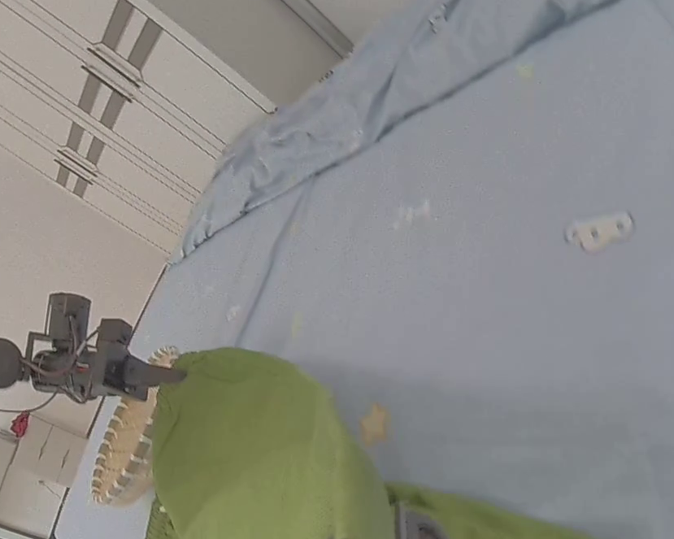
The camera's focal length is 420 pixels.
Query: Next: the spot at (508,388) or the spot at (35,224), which is closer to the camera?
Result: The spot at (508,388)
Query: distance camera the spot at (50,362)
Use cm. No need to be exact.
Result: 45 cm
Query: Is the spot at (506,432) less than 20 cm out from the lens? Return a boolean.
Result: False
